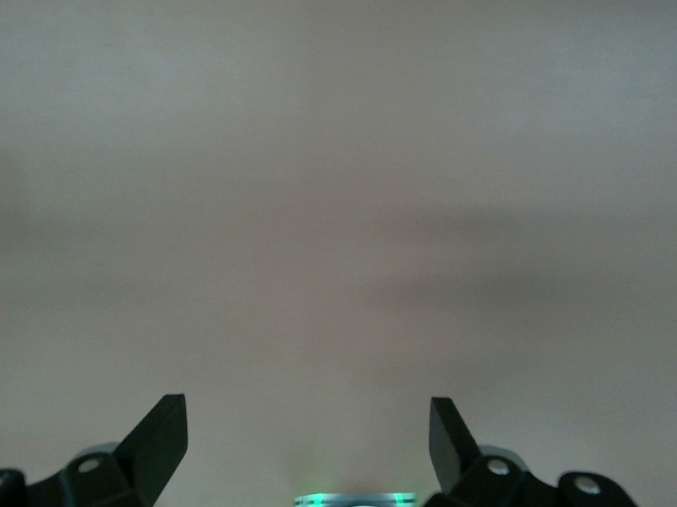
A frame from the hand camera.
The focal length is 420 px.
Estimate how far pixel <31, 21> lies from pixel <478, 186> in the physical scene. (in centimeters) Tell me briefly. In the real scene, pixel <478, 186> and pixel <31, 21> are separated by 55.3 cm, point to point.
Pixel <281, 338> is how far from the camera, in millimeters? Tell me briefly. Along the camera's viewing axis, pixel <281, 338> is 576 mm out.
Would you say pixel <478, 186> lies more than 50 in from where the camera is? no
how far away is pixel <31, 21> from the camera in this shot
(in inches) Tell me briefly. Seen from the camera, pixel <31, 21> lies at a depth of 18.3 in.
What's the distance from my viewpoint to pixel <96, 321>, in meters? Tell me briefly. Pixel <96, 321> sits 0.562 m from the camera.
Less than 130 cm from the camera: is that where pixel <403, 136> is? yes
